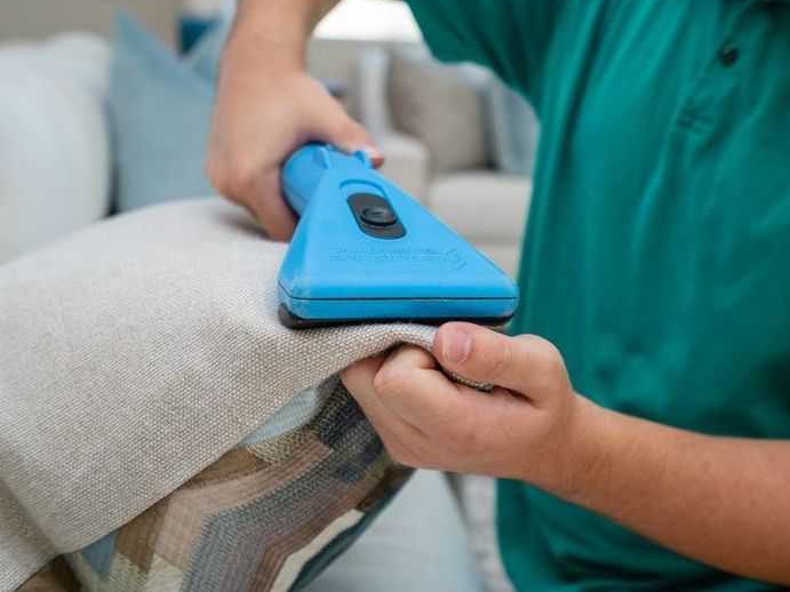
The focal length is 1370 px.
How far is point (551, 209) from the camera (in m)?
1.974
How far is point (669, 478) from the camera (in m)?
1.635
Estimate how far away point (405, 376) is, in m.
1.390
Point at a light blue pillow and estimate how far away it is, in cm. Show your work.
Pixel: (160, 117)
Endpoints: (158, 201), (160, 44)
Apparent size = √((160 - 158)² + (201 - 44)²) = 157 px
Actual size ≈ 32.0 cm
Distance from the camera = focal length · actual size / apparent size = 1370 · 32.0 / 157 = 279.2 cm
